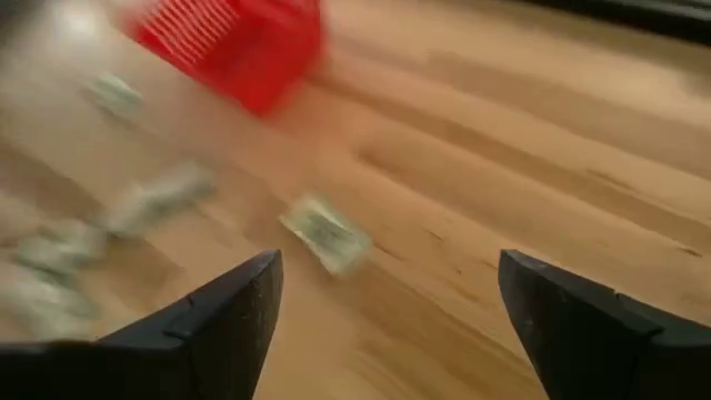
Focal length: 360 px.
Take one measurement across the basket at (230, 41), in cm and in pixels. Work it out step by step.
Physical span ≈ 12.5 cm
Edges: (161, 57), (319, 57)
Apparent span = 319 - 161 = 158 px
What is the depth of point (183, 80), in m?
0.335
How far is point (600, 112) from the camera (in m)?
0.238
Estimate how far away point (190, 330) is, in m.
0.061
